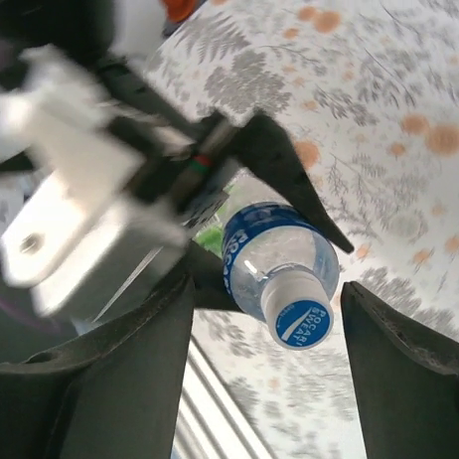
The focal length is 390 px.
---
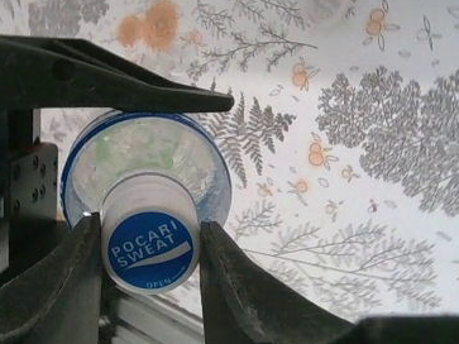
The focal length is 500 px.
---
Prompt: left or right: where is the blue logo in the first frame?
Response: right

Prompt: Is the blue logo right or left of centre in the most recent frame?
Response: left

